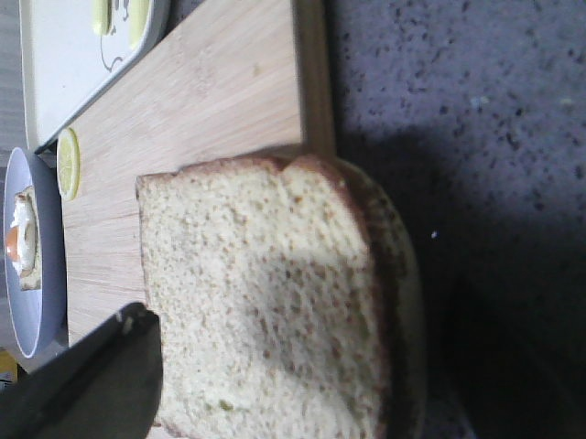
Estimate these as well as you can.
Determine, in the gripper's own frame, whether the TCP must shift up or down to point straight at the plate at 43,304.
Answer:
Move down.
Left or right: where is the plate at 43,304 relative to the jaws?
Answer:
Should be left.
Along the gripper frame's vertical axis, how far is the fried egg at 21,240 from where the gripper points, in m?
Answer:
Go 0.118 metres down.
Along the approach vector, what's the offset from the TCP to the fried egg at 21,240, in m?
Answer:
Roughly 0.315 metres.
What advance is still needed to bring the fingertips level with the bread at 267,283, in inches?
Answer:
Close to 0.9 inches.
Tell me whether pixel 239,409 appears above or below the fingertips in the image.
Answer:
In the image, pixel 239,409 is below the fingertips.
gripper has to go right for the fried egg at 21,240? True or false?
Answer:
False.
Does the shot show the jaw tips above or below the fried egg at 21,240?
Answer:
The jaw tips appear below the fried egg at 21,240 in the shot.
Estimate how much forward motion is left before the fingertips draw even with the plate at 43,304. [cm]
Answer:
Close to 26.3 centimetres.
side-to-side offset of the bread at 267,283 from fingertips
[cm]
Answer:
1.0 centimetres to the left, roughly.
